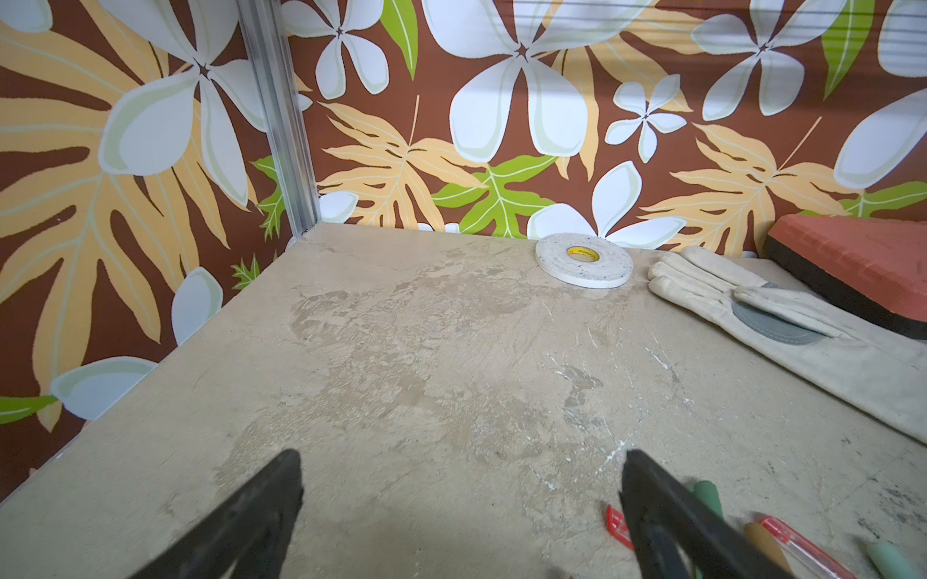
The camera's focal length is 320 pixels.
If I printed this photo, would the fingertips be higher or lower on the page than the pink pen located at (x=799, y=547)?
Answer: In the photo, the fingertips appear higher than the pink pen located at (x=799, y=547).
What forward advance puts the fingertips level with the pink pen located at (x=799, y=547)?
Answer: Close to 37 mm.
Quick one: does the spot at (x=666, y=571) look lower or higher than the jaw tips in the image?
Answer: The spot at (x=666, y=571) is lower in the image.
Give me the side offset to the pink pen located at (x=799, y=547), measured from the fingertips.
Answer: Something like 188 mm to the right.
